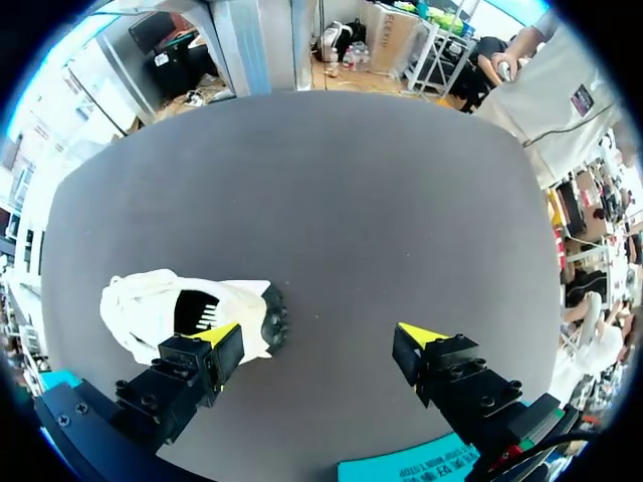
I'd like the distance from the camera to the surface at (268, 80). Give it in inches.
The surface at (268, 80) sits about 20.7 inches away.
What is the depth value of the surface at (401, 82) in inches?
Approximately 55.6 inches.
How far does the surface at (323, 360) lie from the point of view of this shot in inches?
Close to 9.2 inches.
